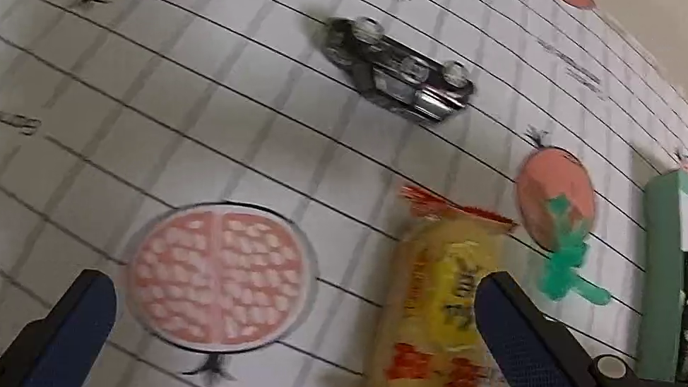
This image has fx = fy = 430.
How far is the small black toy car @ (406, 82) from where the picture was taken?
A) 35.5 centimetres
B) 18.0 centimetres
B
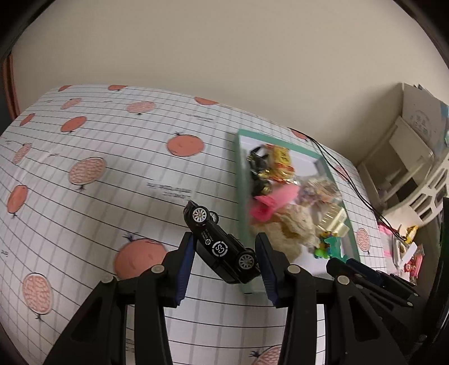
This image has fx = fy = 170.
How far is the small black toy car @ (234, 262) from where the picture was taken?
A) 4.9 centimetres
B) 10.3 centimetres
B
